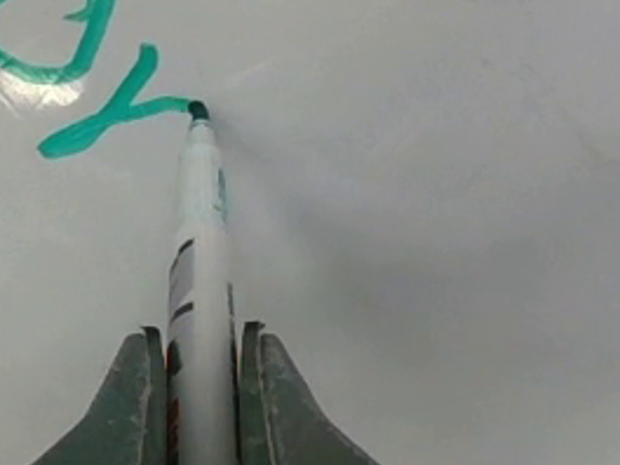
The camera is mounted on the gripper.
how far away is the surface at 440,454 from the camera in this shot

About 22.1cm from the camera.

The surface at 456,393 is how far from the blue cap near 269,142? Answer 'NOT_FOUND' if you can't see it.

NOT_FOUND

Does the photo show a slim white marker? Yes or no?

Yes

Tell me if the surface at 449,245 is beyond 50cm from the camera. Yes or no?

No

